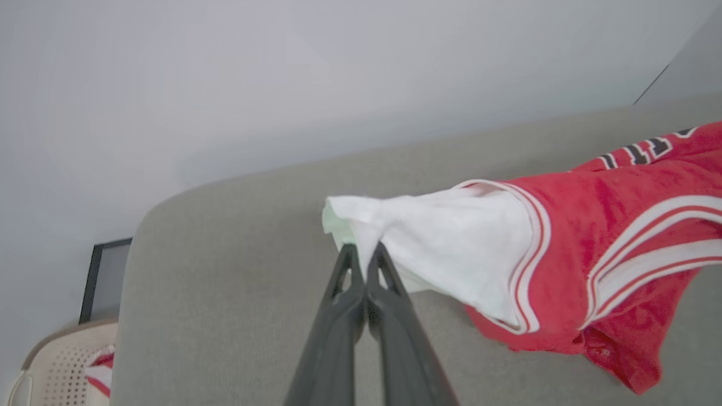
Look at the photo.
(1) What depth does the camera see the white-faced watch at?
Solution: can't see any white-faced watch
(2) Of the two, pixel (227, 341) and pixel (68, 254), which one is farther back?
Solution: pixel (68, 254)
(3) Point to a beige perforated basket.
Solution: (58, 381)
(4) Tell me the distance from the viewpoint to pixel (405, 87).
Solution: roughly 50.6 cm
